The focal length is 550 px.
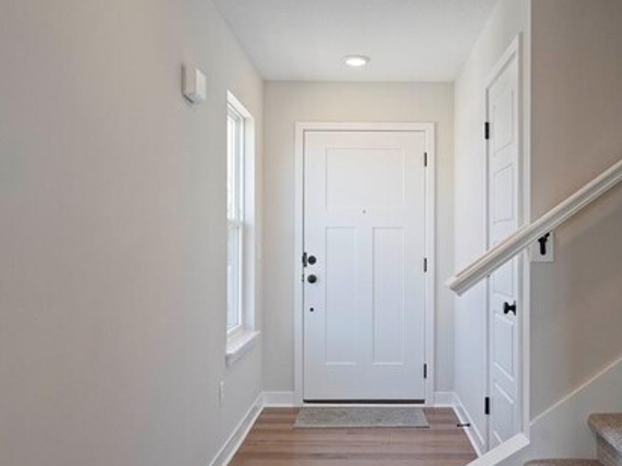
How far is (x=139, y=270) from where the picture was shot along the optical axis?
189 cm

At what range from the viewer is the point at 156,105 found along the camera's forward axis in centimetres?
202

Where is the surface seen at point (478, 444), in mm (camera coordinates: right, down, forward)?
(940, 1181, 2999)

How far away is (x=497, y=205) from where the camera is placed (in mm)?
2628

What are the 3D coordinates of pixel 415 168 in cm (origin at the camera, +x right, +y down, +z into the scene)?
(77, -47, 397)

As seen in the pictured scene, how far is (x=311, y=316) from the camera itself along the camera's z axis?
13.2ft

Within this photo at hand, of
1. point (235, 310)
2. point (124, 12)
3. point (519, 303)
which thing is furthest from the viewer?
point (235, 310)

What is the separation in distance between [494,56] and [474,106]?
1.73ft

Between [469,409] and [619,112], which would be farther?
[469,409]

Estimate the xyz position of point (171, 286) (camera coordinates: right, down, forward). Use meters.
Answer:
(-0.53, 0.21, 2.19)

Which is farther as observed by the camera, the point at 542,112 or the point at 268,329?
the point at 268,329

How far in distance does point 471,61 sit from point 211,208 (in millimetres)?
1801

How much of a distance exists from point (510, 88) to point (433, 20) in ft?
2.32

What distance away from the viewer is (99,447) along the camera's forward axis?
5.27 ft

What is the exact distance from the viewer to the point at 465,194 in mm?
3505

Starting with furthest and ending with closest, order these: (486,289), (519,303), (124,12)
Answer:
(486,289) > (519,303) > (124,12)

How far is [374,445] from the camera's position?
10.4 ft

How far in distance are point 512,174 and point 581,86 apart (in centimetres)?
46

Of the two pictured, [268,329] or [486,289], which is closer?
[486,289]

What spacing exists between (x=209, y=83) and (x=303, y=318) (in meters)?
1.94

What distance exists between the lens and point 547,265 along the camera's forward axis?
2015 millimetres

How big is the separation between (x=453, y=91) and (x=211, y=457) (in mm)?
2880

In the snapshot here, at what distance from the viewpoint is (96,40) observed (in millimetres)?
1579
